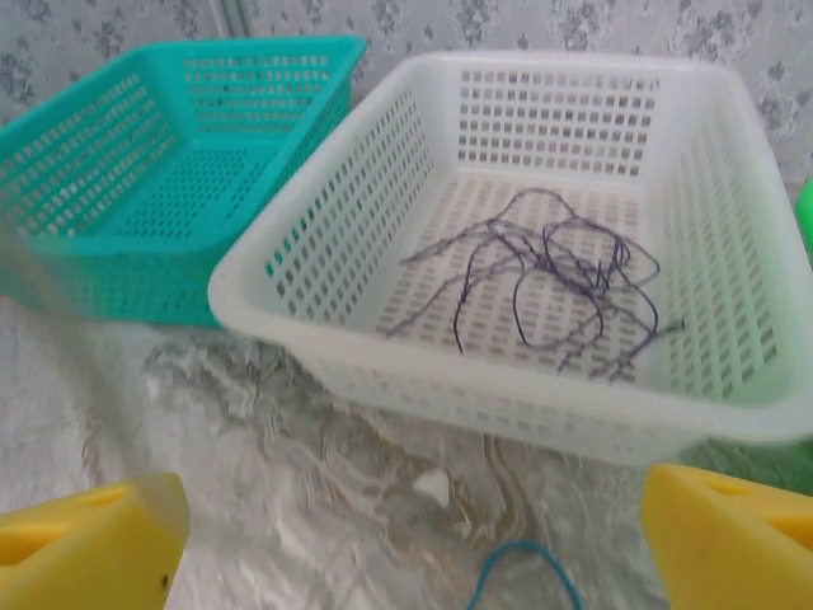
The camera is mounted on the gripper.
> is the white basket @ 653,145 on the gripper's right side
yes
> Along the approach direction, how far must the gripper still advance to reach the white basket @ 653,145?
364 mm
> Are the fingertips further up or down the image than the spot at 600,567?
up
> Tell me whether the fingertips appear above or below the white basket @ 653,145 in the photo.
below
